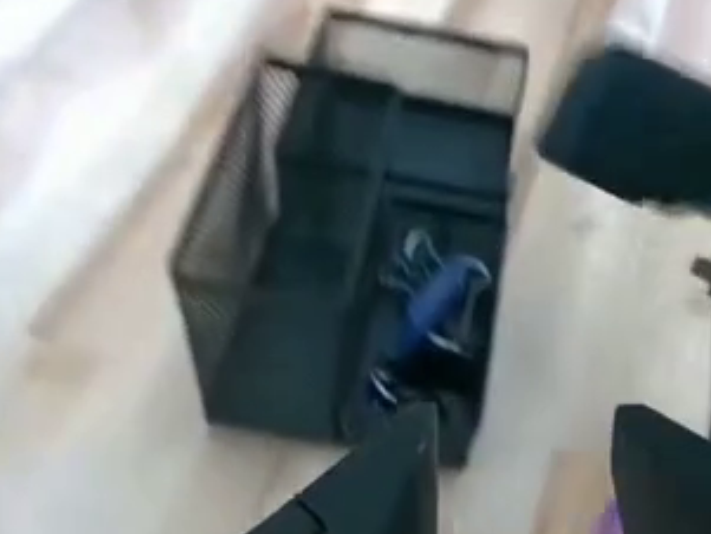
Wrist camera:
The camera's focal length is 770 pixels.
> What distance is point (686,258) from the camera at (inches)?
14.6 inches, roughly.
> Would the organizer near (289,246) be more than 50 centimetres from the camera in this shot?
nope
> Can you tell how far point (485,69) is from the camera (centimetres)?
Depth: 45.0 centimetres.
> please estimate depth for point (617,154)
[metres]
0.152 metres.
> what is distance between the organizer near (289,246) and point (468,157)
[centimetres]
roughly 11.1 centimetres
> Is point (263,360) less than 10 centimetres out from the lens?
nope
